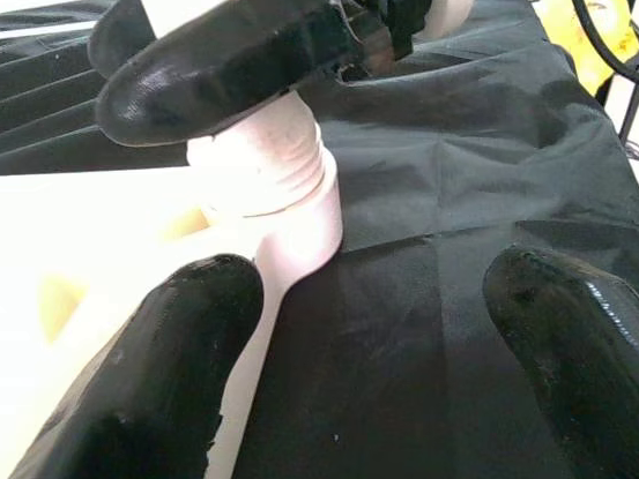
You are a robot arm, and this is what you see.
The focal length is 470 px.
The estimated depth of the corner socket at [272, 191] from the camera is 204 millimeters.
Looking through the camera, the surface at [395, 275] is about 234 millimeters away.
The range from the camera to the surface at [334, 367] is 204 millimeters.
The surface at [223, 361] has a depth from the camera of 81 millimeters.
The distance from the camera to the surface at [215, 351] is 77 millimeters.
